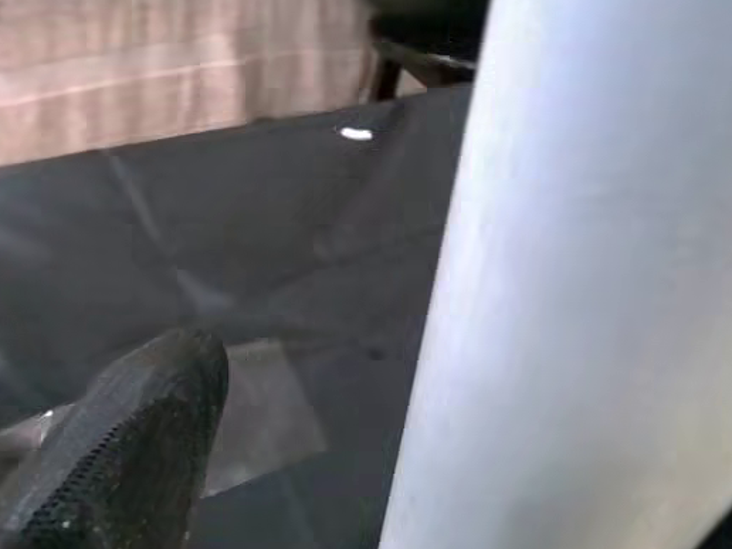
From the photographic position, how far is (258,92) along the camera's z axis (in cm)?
98.1

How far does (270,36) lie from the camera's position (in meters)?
0.93

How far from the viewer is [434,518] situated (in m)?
0.08

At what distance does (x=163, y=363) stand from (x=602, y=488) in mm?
58

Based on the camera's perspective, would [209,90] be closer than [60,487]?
No

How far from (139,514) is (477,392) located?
0.04 meters

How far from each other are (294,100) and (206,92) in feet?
0.54

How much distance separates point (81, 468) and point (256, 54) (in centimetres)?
97.0

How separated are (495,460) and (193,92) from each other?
96.1 centimetres

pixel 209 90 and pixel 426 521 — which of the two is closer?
pixel 426 521

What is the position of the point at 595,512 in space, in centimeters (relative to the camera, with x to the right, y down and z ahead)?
(2.5, 2.6, 6.2)

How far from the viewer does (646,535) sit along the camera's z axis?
65 mm

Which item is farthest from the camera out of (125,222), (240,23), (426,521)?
(240,23)

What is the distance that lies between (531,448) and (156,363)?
5.1cm

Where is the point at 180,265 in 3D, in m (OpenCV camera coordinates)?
(-0.125, -0.006, 0.382)

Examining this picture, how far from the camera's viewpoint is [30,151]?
0.88 m

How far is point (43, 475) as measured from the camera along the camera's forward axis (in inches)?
2.41

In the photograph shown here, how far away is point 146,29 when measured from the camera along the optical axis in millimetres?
846

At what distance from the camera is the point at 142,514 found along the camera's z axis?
0.216 feet

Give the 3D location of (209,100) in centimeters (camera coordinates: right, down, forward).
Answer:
(-25.9, -28.8, 94.0)

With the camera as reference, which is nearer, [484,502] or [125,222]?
[484,502]

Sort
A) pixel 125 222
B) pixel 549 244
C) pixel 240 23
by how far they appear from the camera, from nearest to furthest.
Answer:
pixel 549 244 < pixel 125 222 < pixel 240 23

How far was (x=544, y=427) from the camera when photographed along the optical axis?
0.198ft
